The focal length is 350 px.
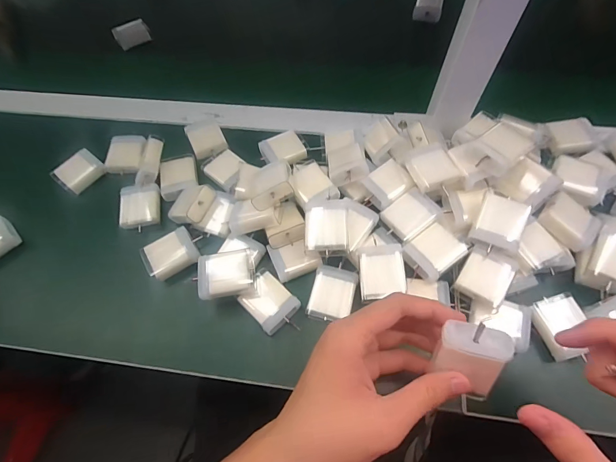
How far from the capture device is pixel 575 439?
0.599 ft

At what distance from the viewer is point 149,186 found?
39.6cm

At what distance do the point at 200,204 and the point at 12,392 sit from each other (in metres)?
0.864

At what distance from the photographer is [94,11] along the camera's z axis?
85.0cm

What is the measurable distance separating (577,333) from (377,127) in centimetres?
29.5

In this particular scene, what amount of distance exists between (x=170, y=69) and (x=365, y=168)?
70.2cm

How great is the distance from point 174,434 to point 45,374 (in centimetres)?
47.4

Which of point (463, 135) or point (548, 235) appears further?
point (463, 135)

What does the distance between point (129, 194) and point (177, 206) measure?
0.058 metres

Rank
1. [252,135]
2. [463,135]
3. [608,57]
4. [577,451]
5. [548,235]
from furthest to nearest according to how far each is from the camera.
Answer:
[608,57], [252,135], [463,135], [548,235], [577,451]

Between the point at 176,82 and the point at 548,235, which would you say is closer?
the point at 548,235

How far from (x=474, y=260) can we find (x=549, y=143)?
8.12 inches

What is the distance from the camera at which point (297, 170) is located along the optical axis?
382 mm

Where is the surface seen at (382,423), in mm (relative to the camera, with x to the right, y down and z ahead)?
(45, 117, 210)

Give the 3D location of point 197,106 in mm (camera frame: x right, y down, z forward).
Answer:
(-154, -175, 485)

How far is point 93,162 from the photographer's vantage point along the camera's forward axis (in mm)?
416

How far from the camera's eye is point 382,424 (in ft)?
0.687

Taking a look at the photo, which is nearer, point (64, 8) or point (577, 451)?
point (577, 451)

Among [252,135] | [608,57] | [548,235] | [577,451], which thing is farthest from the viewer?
[608,57]

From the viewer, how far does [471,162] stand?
1.117 feet

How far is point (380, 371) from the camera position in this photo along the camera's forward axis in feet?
0.876

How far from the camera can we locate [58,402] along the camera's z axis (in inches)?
37.69

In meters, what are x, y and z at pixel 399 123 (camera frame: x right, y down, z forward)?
(0.116, -0.136, 0.437)
